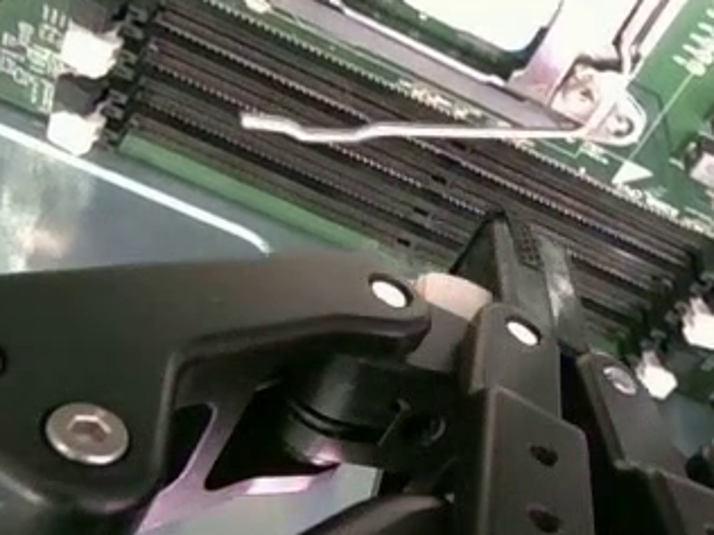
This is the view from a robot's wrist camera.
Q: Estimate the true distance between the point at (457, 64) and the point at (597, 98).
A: 1.2 in
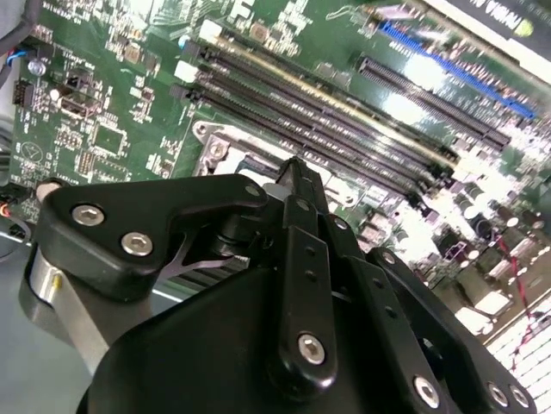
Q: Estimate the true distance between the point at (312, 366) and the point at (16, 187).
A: 8.8 in
